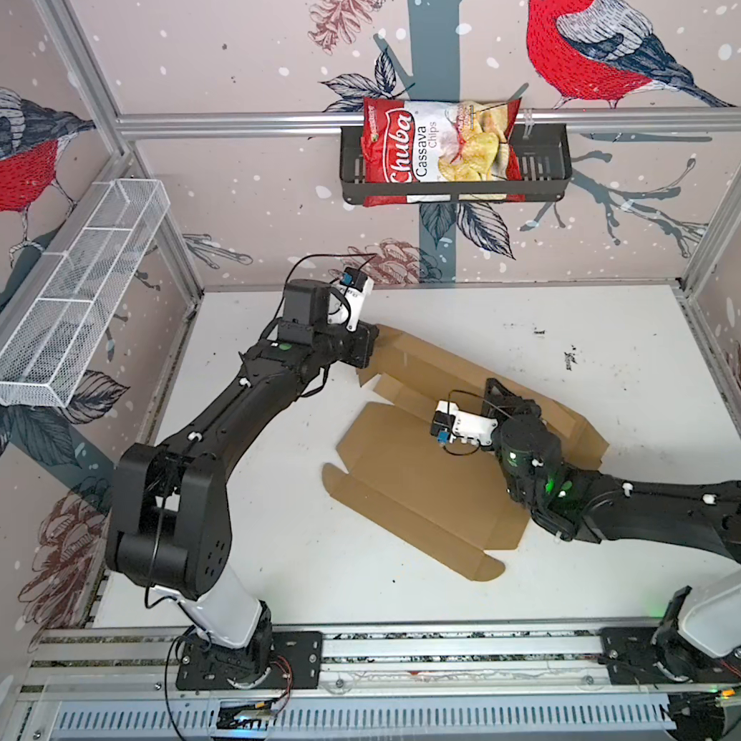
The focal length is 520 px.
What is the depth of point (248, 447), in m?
0.566
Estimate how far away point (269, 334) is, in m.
0.708
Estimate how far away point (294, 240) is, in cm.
117.8
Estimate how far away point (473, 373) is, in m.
0.854
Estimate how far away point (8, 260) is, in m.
0.737
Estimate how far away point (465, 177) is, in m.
0.892
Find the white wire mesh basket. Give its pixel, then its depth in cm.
(47, 361), 71.0 cm
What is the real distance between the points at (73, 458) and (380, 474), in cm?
50.6
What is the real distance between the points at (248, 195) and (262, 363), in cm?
58.0
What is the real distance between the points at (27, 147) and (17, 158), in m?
0.026
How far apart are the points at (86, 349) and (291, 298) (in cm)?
30.1
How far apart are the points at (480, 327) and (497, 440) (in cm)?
44.9
